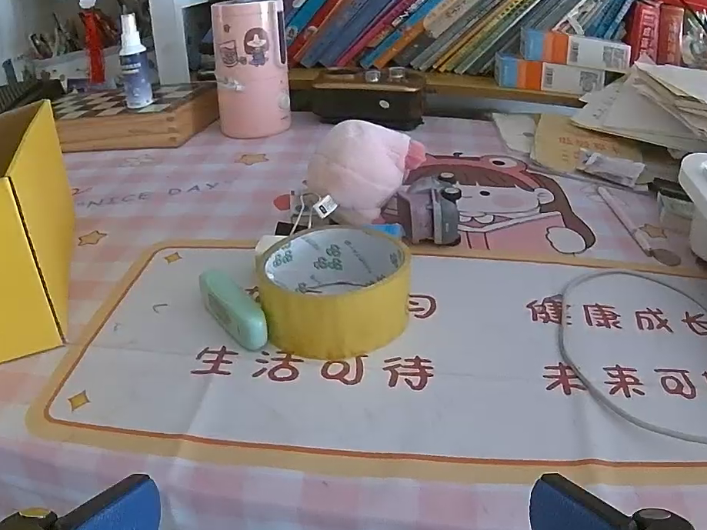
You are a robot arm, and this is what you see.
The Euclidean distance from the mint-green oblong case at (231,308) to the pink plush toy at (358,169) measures 14.5cm.
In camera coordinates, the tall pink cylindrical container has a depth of 58.6cm.
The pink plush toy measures 6.8cm across.
